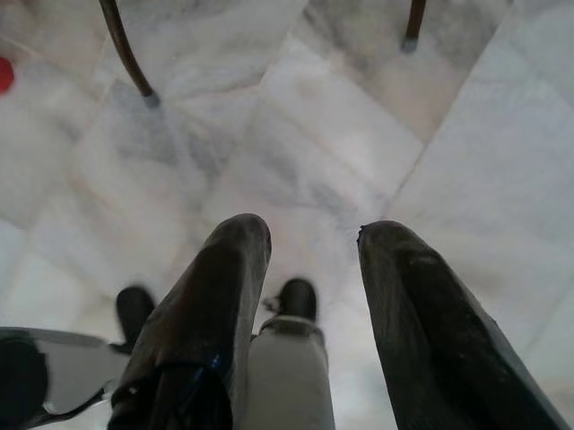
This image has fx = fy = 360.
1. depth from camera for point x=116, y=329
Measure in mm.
It's 671 millimeters away.
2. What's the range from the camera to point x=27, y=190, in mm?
Roughly 682 millimeters.
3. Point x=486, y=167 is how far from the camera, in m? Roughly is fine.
Its depth is about 0.62 meters.
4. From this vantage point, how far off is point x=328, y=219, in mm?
Roughly 642 millimeters from the viewpoint.
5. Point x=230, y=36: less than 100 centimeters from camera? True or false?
True
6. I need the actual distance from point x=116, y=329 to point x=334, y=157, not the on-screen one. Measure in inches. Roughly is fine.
~20 inches
